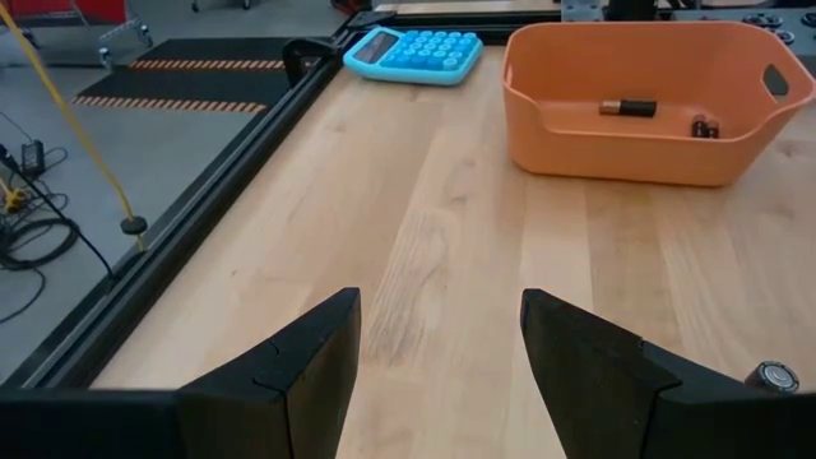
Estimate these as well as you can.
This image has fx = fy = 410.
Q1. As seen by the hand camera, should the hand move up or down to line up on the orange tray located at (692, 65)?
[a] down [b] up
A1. b

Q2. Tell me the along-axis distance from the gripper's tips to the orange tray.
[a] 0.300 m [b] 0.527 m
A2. a

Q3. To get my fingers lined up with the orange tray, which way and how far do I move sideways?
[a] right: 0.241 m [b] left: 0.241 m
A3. a

